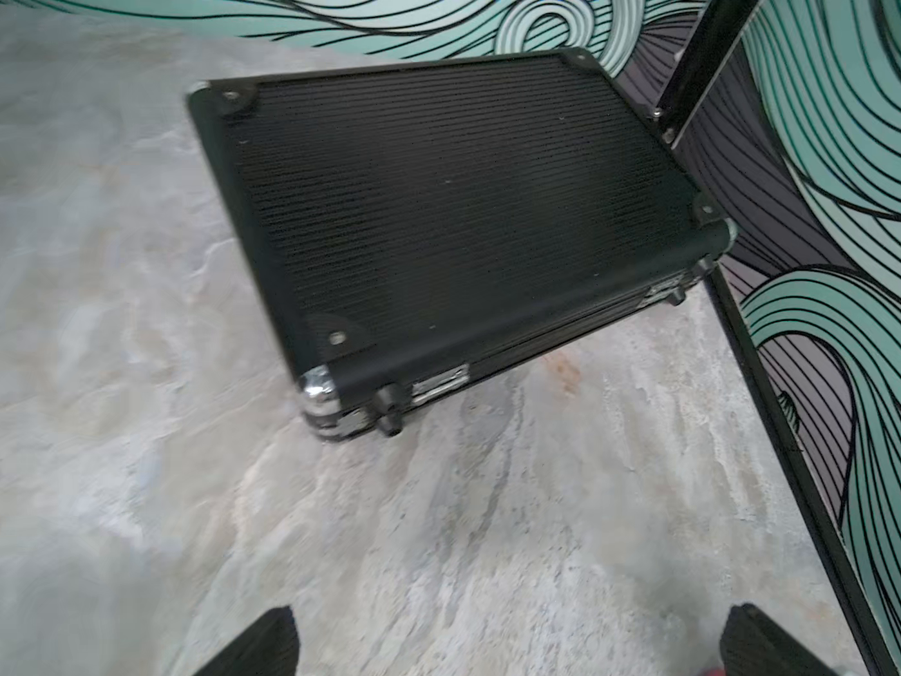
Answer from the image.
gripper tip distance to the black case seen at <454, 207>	218 millimeters
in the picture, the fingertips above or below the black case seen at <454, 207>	below
